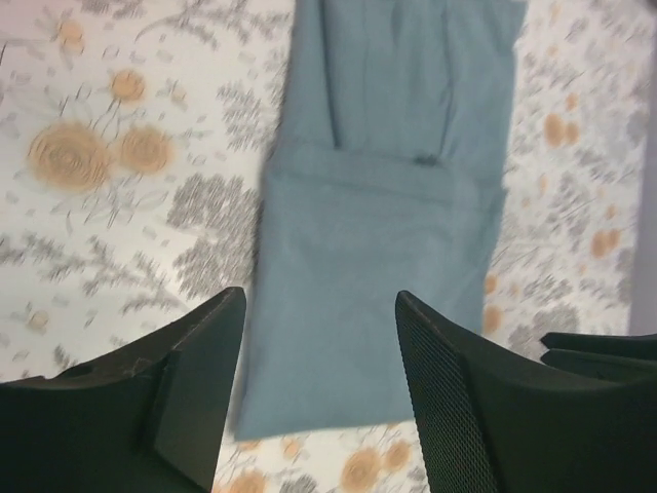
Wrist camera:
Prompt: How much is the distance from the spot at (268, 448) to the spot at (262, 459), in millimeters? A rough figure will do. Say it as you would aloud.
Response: Nine millimetres

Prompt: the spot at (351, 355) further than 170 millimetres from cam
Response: Yes

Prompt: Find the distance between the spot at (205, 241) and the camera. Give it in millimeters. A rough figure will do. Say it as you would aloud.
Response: Two hundred seventy-one millimetres

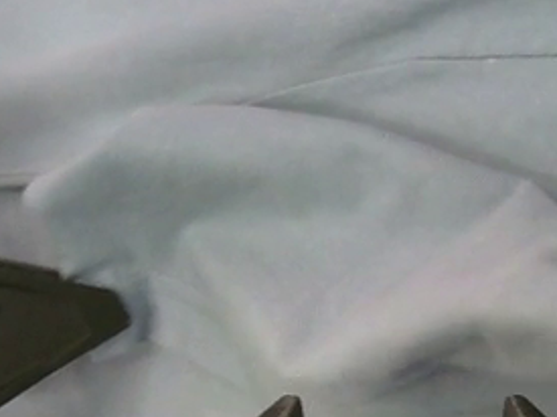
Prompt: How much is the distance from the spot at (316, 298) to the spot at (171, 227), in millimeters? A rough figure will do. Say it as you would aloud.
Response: Sixty-one millimetres

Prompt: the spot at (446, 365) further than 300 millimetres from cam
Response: No

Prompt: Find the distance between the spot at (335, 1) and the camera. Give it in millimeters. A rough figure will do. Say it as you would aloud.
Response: Two hundred thirty-nine millimetres

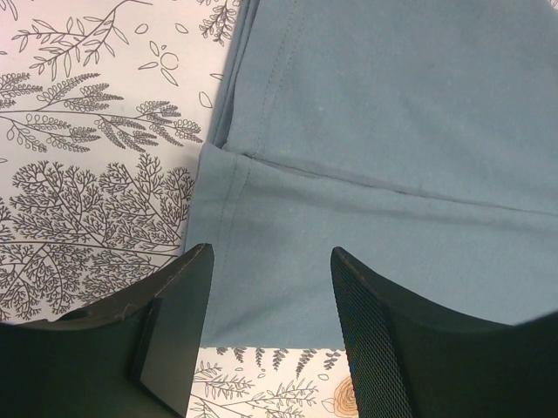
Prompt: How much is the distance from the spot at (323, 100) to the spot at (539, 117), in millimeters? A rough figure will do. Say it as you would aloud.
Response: One hundred sixty-two millimetres

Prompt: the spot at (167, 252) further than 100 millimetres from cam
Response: Yes

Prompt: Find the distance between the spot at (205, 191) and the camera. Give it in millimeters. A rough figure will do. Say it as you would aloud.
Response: One hundred eighty-one millimetres

